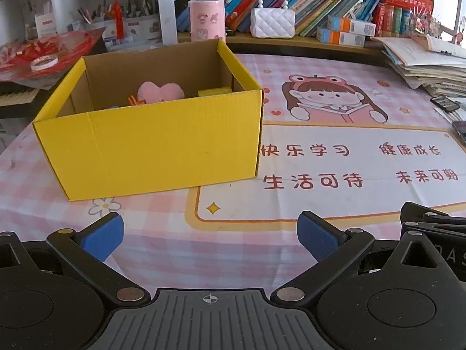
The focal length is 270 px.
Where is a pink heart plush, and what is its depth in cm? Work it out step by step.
Pixel: (150, 93)
Opposite edges: (137, 92), (183, 92)
Span in the image = 183 − 137 = 46 px
Actual span ≈ 7.7 cm
Distance = focal length × actual span ÷ span in the image = 270 × 7.7 ÷ 46 = 45.2 cm
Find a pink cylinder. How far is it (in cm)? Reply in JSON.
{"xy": [207, 13], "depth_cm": 57.1}
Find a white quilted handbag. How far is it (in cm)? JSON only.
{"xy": [268, 22], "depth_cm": 68.5}
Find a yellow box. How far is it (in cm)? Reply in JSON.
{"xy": [101, 151], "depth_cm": 26.9}
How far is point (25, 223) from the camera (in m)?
0.30
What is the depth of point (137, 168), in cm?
29.3
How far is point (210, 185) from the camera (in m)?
0.33
